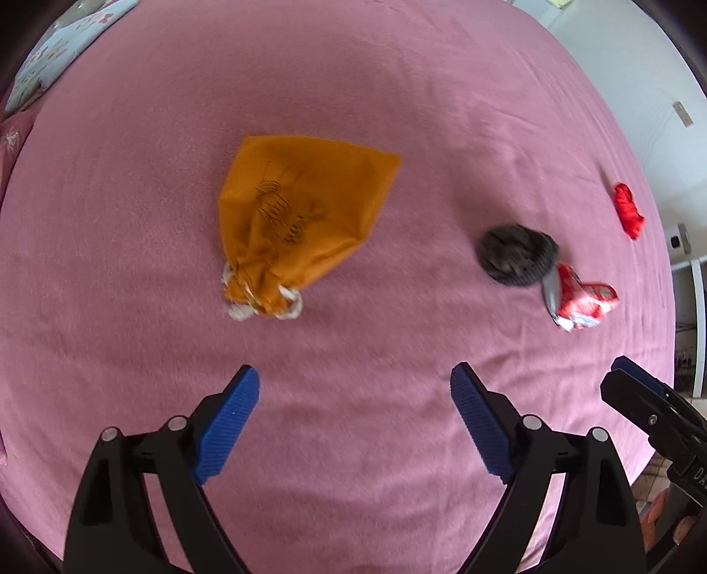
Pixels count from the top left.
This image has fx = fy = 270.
Input: Depth to pixel (433,337), please. Measure in inches. No need to be exact.
Output: 8
Input: Depth to pixel (373,259), please. Measure in inches. No need to be exact.
Output: 8
Input: Depth to pixel (366,428), please. Measure in inches. No need to be exact.
Output: 7
Input: Depth to pixel (264,420), please. Measure in inches. No need to be exact.
Output: 7
Input: Depth to pixel (353,190), please. Measure in inches. No need to be exact.
Output: 6
Input: Depth to pixel (334,208), please. Measure in inches. No need to be exact.
Output: 6
Input: What's the straight distance from pixel (366,428) over to pixel (353,190) in inches? No need to be exact.
Output: 6
Input: Between pixel (373,259) and pixel (264,420), how far is it in inches? No need to be exact.
Output: 5
